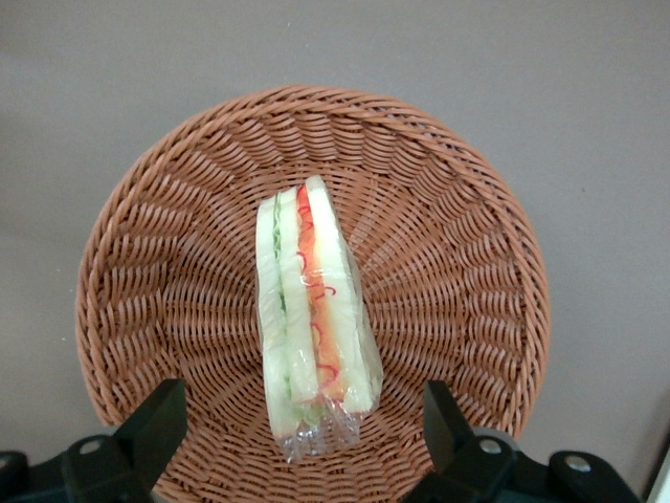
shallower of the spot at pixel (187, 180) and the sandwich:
sandwich
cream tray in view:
No.
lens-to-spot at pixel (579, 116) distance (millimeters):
292
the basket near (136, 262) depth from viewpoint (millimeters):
267
